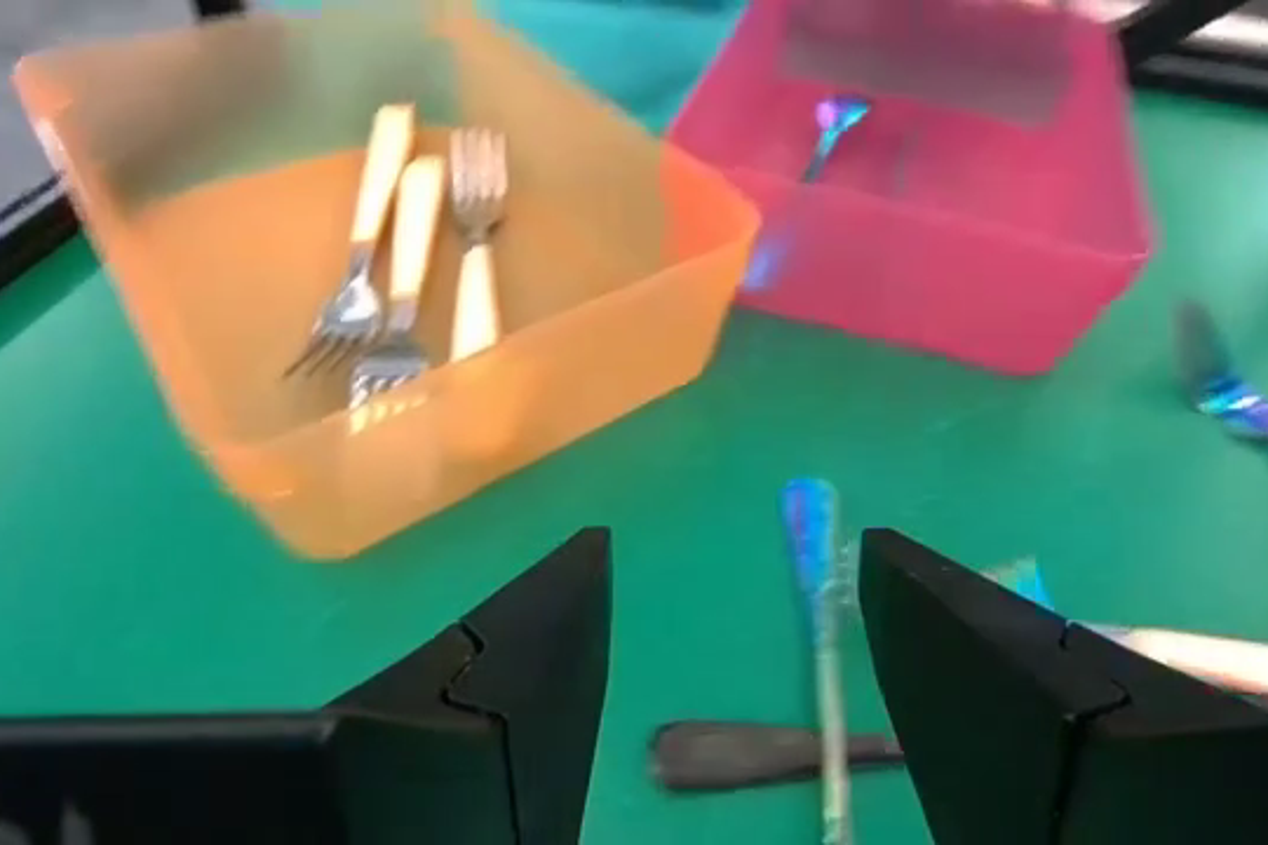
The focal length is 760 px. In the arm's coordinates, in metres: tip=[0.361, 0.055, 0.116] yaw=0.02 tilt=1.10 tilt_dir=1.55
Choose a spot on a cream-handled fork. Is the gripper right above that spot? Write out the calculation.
Cream-handled fork: at (348, 325)
Where the gripper would land: (671, 816)
Gap right in the image ~ -0.128 m
Gap up in the image ~ 0.174 m
Image right, in the arm's axes = (cos(yaw), sin(yaw)) = (cos(0.02), sin(0.02)) = (1.000, 0.020)
Image up, in the arm's axes = (-sin(yaw), cos(yaw)) = (-0.020, 1.000)
Move = gap right * image right + gap up * image up = -0.128 * (1.000, 0.020) + 0.174 * (-0.020, 1.000) = (-0.131, 0.171) m
Goal = tip + move = (0.361, 0.055) + (-0.131, 0.171) = (0.230, 0.226) m
Distance to move = sqrt((-0.131)**2 + 0.171**2) = 0.215 m
Lined up (within 0.02 m)? 0.215 >= 0.02, so no
